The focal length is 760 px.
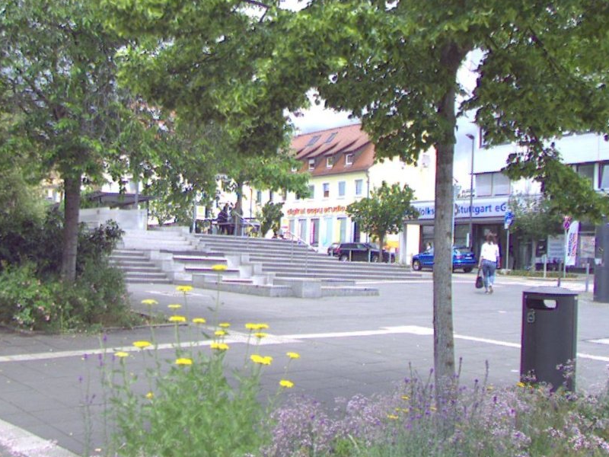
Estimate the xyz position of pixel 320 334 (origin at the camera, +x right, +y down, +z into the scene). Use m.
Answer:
(0.20, 1.49, 11.29)

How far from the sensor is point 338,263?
2780cm

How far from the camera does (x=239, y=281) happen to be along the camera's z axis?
75.5 feet

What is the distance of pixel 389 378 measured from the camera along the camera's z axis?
826cm

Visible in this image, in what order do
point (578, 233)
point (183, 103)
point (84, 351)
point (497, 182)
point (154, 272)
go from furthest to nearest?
point (497, 182) → point (578, 233) → point (154, 272) → point (84, 351) → point (183, 103)

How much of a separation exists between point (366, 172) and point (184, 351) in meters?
59.6

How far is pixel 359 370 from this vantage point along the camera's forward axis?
847cm

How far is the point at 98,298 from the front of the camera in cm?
1065

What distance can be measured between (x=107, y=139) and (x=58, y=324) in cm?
267

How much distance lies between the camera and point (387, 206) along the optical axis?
51.7 metres

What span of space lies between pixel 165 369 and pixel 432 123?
175 inches

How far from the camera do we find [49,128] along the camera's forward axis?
9982 mm

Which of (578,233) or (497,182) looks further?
(497,182)

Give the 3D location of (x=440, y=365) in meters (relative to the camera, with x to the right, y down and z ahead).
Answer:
(1.51, 1.52, 9.11)

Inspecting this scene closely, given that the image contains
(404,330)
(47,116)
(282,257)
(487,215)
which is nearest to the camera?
(47,116)

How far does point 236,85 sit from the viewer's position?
13.4ft

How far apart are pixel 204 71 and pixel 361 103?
1.52 metres

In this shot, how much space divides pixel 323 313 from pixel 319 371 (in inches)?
235

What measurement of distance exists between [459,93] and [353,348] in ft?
16.3

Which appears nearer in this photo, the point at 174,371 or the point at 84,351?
the point at 174,371

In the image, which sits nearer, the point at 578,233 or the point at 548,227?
the point at 548,227

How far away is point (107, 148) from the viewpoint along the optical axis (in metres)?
9.60

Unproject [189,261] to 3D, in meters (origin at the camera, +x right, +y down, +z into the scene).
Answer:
(-3.59, 0.99, 23.31)
